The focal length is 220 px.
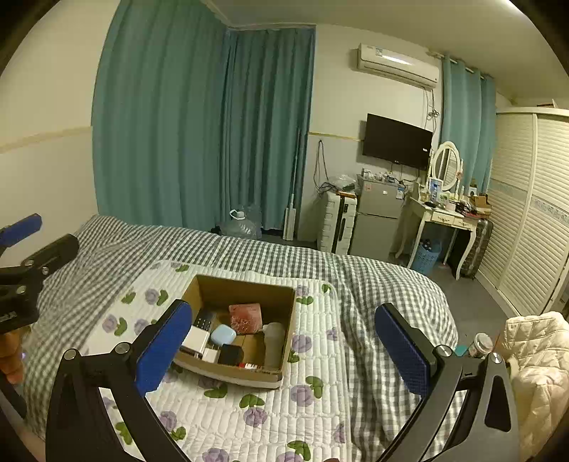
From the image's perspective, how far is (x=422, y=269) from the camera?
71.98 inches

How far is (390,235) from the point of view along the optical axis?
1889mm

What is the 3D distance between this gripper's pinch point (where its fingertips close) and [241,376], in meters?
0.27

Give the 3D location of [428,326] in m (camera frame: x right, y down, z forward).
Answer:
(0.298, 0.180, 0.355)

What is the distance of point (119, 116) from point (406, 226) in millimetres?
2521

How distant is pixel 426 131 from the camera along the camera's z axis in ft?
5.54

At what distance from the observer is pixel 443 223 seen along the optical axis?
1630mm

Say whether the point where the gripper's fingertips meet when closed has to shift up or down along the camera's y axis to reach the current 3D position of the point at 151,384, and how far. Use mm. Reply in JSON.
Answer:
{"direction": "down", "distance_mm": 19}

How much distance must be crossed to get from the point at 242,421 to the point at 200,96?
2.13m

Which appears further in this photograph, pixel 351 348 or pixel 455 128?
pixel 455 128

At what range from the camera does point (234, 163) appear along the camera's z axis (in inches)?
89.70

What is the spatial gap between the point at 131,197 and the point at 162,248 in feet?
2.58

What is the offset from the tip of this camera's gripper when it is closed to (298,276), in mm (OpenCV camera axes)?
(39, 71, 486)

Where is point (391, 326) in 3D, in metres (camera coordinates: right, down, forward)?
(0.049, 0.041, 0.087)

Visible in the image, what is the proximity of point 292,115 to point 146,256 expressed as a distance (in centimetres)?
198.1

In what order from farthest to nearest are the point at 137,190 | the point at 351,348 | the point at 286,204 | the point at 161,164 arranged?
the point at 286,204 → the point at 161,164 → the point at 137,190 → the point at 351,348

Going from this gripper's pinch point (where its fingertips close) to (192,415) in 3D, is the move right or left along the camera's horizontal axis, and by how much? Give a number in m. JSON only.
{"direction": "left", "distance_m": 0.160}

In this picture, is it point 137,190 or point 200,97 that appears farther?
point 200,97

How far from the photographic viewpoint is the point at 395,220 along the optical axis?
6.008ft

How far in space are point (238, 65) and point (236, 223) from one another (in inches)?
70.83

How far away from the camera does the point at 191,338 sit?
37.7cm

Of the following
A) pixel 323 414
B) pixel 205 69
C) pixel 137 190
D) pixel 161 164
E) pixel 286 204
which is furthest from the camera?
pixel 286 204

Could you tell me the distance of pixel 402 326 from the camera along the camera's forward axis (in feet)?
0.26

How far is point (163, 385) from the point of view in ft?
0.99

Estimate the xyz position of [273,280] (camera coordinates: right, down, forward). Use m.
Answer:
(-0.029, 0.116, 0.595)

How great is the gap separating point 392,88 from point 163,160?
2.22m

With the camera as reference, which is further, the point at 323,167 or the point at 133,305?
the point at 323,167
